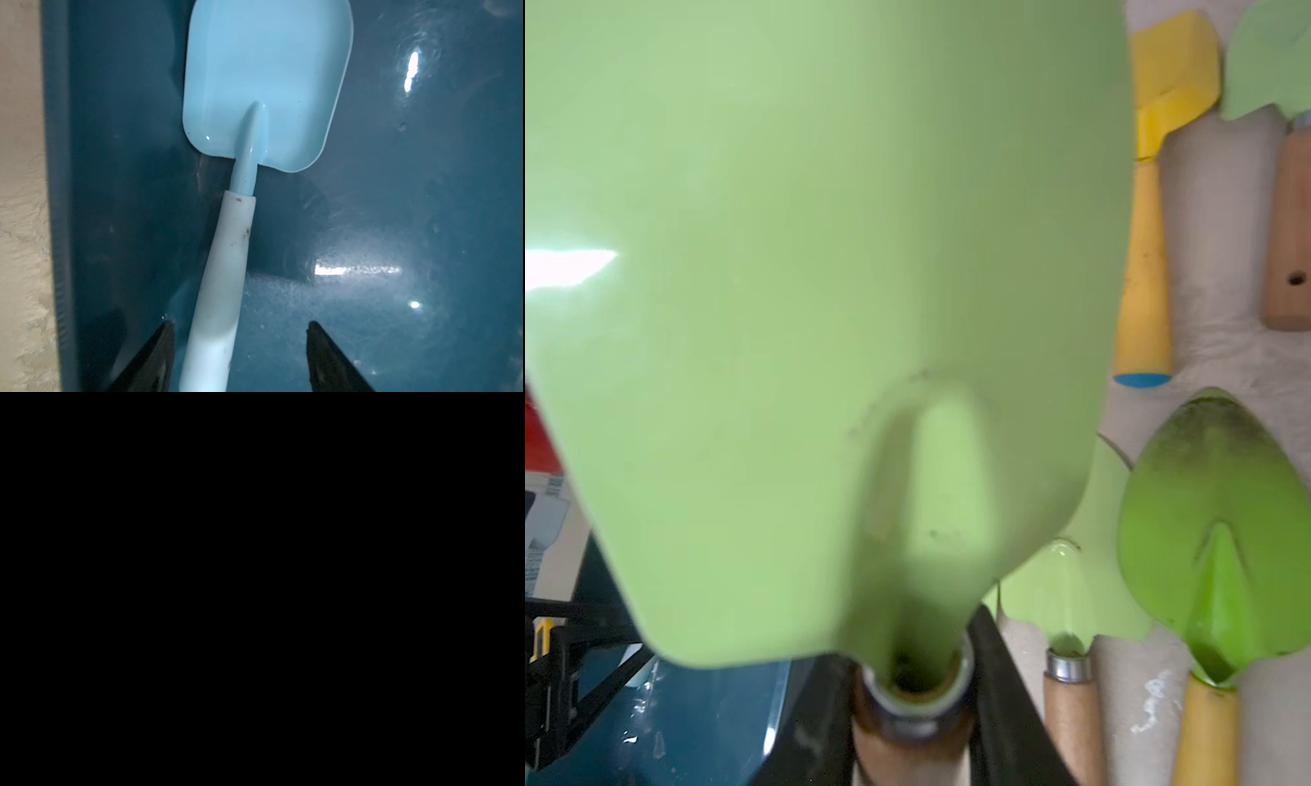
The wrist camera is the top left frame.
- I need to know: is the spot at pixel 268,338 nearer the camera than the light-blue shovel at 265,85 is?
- No.
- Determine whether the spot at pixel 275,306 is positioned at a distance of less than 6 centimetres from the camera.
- No.
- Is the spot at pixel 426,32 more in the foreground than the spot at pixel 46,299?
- Yes.
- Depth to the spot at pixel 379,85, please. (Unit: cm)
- 10.9 centimetres.
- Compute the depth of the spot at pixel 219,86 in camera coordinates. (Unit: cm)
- 10.5 centimetres.
